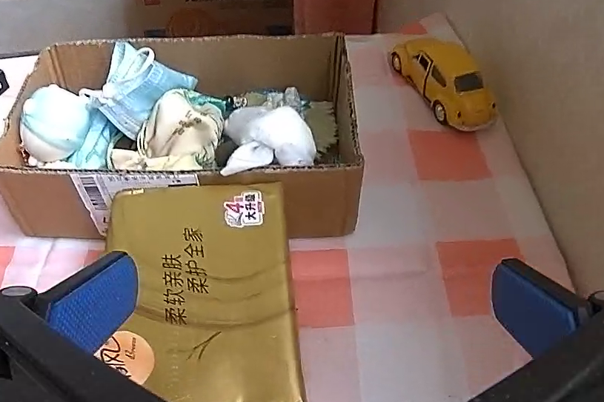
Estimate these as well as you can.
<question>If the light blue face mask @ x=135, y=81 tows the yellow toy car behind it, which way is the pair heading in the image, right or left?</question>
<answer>left</answer>
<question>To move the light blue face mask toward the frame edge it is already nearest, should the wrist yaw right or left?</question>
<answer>right</answer>
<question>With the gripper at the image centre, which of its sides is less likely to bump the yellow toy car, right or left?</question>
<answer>left</answer>
